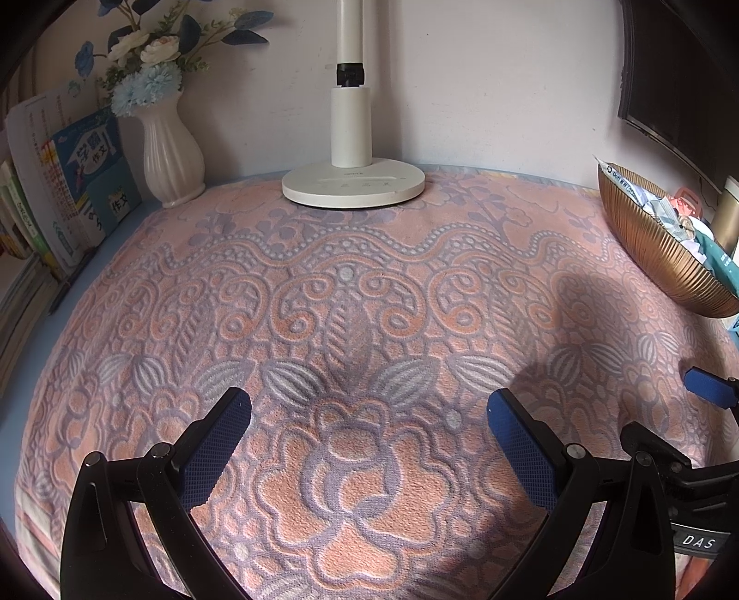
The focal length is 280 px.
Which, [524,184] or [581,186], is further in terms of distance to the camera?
[581,186]

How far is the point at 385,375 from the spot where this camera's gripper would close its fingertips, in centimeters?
1.4

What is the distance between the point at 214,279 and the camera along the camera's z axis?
191 mm

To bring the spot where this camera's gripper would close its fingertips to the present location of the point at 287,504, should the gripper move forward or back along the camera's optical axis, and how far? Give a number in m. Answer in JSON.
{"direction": "back", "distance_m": 0.034}

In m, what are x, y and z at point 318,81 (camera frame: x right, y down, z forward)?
(-0.062, -0.295, 0.279)

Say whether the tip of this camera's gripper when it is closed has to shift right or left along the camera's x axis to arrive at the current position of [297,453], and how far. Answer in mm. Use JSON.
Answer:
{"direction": "left", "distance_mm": 31}

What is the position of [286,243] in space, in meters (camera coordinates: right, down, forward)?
(-0.064, -0.052, 0.216)

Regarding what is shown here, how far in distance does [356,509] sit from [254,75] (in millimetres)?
451

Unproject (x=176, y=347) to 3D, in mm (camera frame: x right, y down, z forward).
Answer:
(-120, 25, 149)

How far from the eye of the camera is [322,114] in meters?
0.315

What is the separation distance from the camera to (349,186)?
0.249 meters

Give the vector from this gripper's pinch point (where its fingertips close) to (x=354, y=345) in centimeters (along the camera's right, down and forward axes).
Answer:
(-0.6, -1.4, 2.2)

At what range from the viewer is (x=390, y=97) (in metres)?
0.300

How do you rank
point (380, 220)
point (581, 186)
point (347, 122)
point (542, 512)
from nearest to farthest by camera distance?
point (542, 512), point (380, 220), point (347, 122), point (581, 186)

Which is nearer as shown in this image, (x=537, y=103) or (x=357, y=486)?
(x=357, y=486)

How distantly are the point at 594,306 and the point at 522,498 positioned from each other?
155mm

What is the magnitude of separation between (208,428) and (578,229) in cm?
34.4

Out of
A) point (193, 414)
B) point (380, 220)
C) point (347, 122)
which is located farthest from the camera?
point (347, 122)

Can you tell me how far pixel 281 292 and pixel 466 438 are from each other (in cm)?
14.0

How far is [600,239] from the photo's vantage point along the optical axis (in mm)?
224

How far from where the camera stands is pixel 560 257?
0.203 meters

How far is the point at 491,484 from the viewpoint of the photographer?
9.9cm

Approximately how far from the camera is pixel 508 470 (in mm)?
102

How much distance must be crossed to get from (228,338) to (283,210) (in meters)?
0.148

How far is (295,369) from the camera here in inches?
5.61

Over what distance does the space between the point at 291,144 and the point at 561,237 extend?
1.181ft

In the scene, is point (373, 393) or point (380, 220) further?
point (380, 220)
